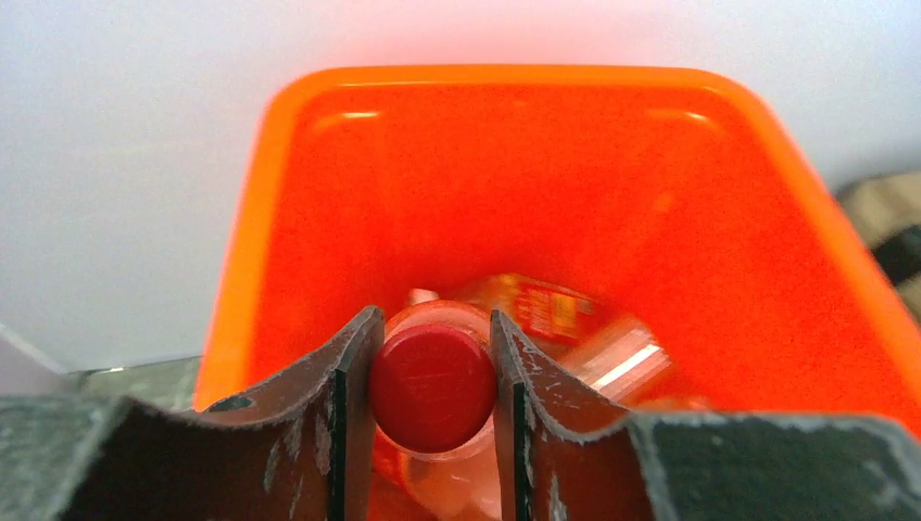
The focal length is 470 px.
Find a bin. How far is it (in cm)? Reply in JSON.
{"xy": [615, 181], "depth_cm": 35.3}
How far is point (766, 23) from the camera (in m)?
0.35
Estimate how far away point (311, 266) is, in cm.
27.2
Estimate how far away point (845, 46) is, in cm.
38.1
